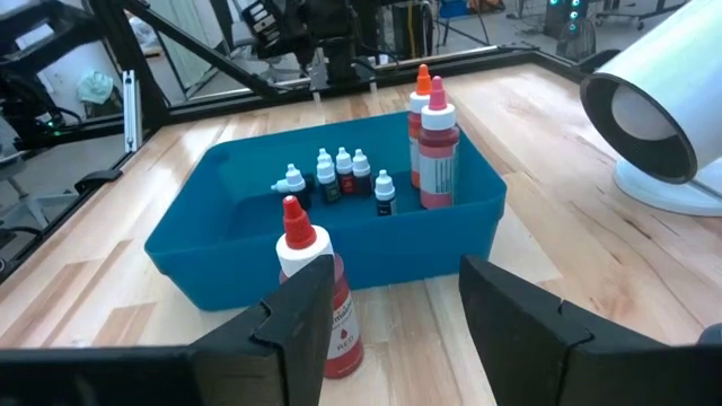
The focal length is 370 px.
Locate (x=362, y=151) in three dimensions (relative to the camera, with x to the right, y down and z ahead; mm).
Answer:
(1, -58, 403)

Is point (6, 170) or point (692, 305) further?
point (6, 170)

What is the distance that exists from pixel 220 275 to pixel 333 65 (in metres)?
0.520

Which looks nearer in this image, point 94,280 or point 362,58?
point 94,280

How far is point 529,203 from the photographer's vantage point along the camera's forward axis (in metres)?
0.341

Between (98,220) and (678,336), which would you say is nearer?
(678,336)

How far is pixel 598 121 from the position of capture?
329mm

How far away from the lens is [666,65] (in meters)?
0.250

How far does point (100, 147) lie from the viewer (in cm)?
66.4

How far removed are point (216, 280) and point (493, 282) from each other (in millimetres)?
225

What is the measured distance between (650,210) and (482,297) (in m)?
0.309

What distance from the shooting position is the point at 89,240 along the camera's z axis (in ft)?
1.308

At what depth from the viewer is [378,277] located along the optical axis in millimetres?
276

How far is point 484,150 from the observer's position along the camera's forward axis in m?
0.439

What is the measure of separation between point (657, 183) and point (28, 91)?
3.102ft

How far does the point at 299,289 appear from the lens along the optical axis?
0.268ft

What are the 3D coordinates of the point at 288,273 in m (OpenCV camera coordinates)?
(-0.036, 0.034, 0.181)
